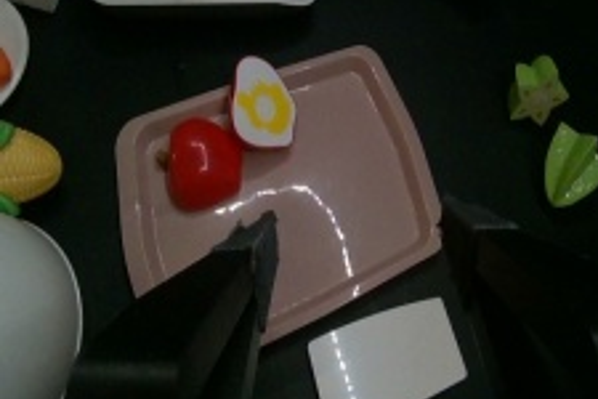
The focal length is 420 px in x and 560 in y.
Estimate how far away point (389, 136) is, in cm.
35.0
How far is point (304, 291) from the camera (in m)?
0.292
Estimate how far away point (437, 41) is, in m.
0.401
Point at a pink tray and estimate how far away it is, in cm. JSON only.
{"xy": [360, 168], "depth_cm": 33.4}
